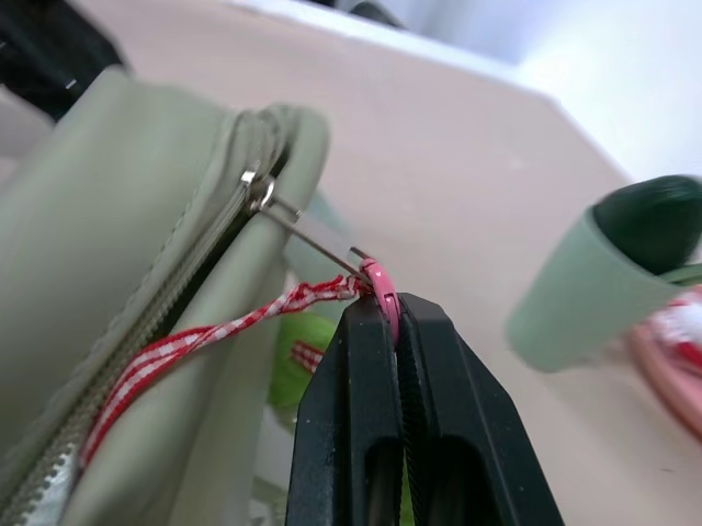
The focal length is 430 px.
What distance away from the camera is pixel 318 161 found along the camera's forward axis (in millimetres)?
129

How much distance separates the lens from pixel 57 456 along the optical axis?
0.252 ft

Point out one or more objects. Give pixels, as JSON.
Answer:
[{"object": "pale green cup", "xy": [582, 284]}]

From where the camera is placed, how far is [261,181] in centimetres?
10.7

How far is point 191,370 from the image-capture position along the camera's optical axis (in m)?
0.083

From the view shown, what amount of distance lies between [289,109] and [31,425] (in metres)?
0.102

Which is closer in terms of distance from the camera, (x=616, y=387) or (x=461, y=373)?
(x=461, y=373)

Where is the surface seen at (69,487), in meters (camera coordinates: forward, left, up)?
(0.074, 0.048, -0.039)

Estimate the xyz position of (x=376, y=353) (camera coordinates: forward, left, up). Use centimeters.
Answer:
(7.1, -0.5, -1.5)

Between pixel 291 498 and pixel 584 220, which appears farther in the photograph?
pixel 584 220

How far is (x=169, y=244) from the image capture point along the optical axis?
93mm

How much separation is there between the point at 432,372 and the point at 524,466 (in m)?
0.018

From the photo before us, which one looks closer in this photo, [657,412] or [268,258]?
[268,258]

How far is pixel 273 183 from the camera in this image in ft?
0.353

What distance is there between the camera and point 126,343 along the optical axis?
3.36 inches

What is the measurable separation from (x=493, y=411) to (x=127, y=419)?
62 mm

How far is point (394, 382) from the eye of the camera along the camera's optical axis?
6.7cm
